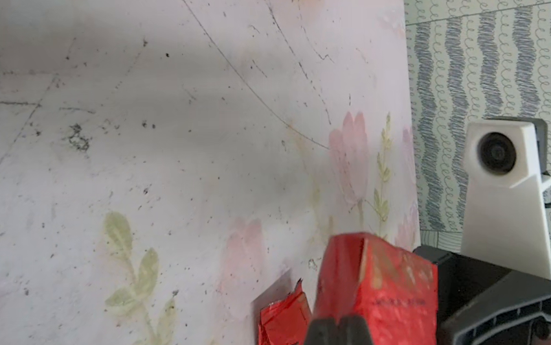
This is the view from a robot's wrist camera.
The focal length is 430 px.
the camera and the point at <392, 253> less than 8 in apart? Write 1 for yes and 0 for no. 1
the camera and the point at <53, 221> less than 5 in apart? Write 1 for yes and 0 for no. 0
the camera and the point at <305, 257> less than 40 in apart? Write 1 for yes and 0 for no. 1
